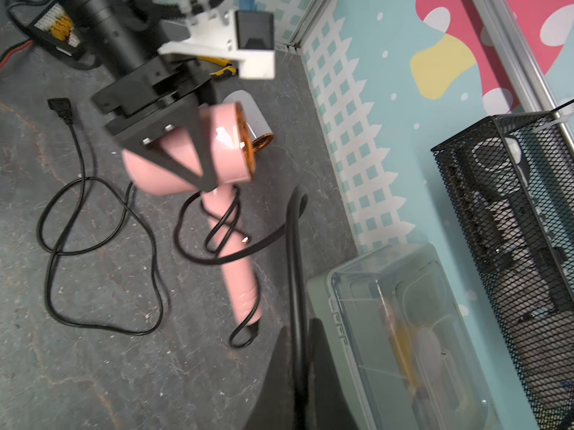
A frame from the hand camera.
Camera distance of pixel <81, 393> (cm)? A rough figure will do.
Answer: 35 centimetres
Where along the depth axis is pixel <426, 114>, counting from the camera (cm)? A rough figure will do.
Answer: 49 centimetres
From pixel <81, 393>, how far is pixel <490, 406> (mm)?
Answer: 658 millimetres
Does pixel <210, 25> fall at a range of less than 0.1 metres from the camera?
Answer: no
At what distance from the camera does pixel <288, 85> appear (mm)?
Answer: 677 millimetres
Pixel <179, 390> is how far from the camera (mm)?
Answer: 397 millimetres
